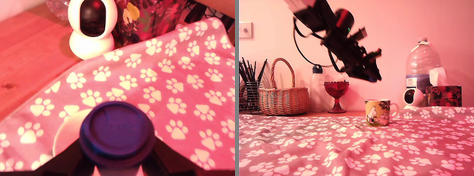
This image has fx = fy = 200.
Depth estimate for the dark blue coffee capsule seen at (118,132), please. Report lengths in mm. Roughly is fine. Answer in JSON.
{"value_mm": 85}

From the camera's point of view, which is nearer: pixel (101,127) or pixel (165,2)? Answer in JSON.
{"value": "pixel (101,127)"}

In this picture, how far from the camera is pixel (200,73)? Report lengths in mm. Roughly is fine. Answer in JSON.
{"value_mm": 388}

Looking at this photo, what's the depth of pixel (149,28)? Report lengths in mm. Roughly is fine. Answer in JSON.
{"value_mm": 339}

What distance separates pixel (229,175) from the camera? Report lengths in mm. Roughly is fine. Answer in JSON.
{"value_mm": 55}

Between the dark blue coffee capsule seen at (118,132) and pixel (200,73), how far is it? Report lengths in mm. Roughly is fine. Answer in JSON.
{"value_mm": 344}

Let me know the depth of pixel (61,104). Report lengths in mm. Roughly is fine. Answer in JSON.
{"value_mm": 308}

Pixel (37,118) — depth? Report lengths in mm. Roughly is fine. Answer in JSON.
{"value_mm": 289}

